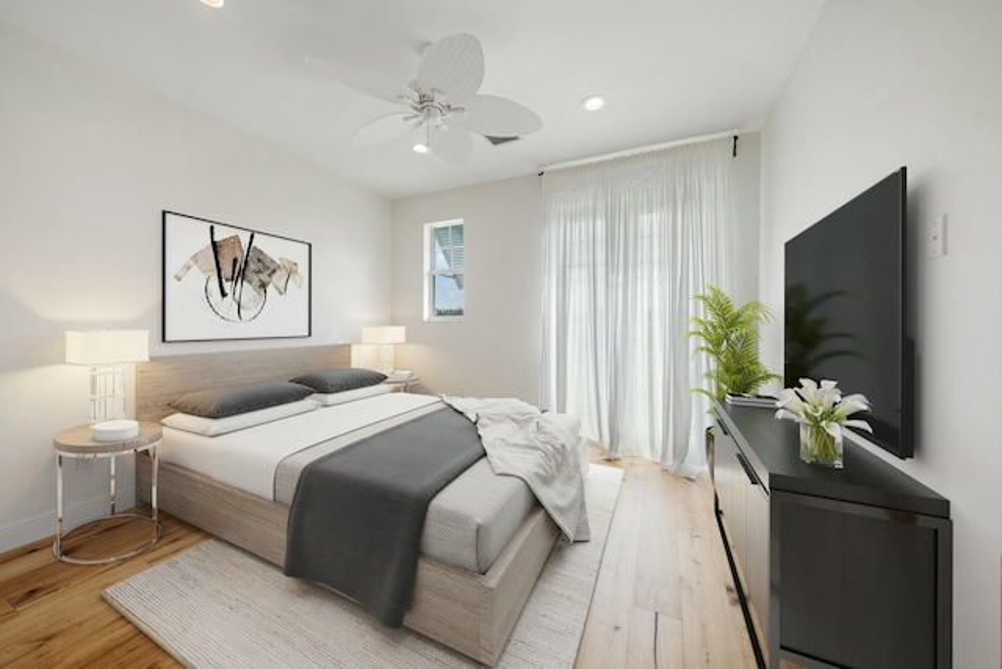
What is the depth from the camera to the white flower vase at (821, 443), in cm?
128.1
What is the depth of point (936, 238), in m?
1.13
